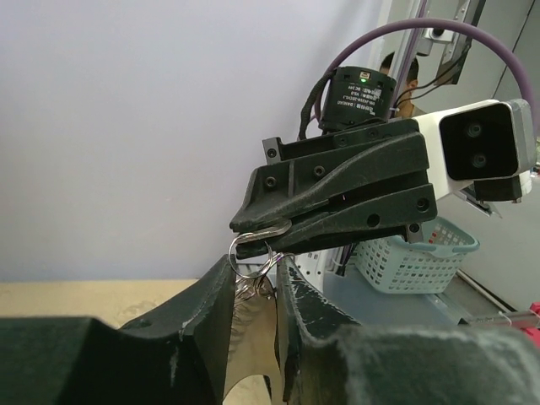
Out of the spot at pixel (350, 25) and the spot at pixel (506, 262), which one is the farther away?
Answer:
spot at pixel (506, 262)
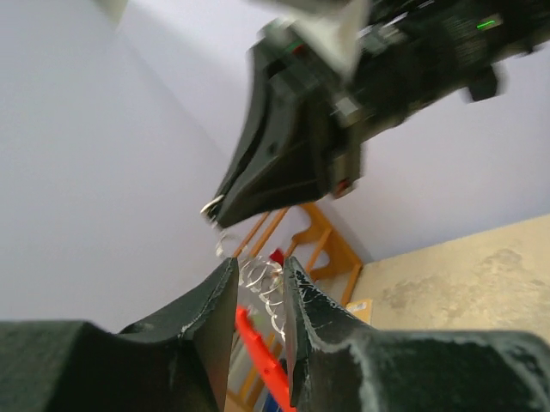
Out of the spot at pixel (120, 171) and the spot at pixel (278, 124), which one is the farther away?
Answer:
spot at pixel (120, 171)
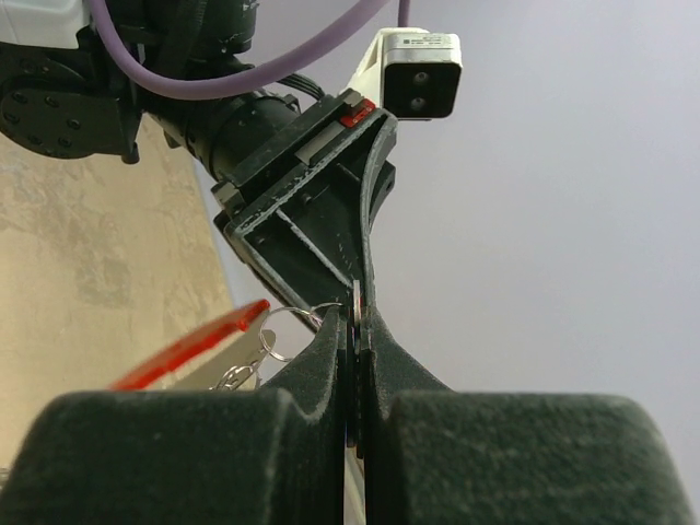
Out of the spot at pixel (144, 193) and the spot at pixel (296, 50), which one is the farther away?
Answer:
spot at pixel (144, 193)
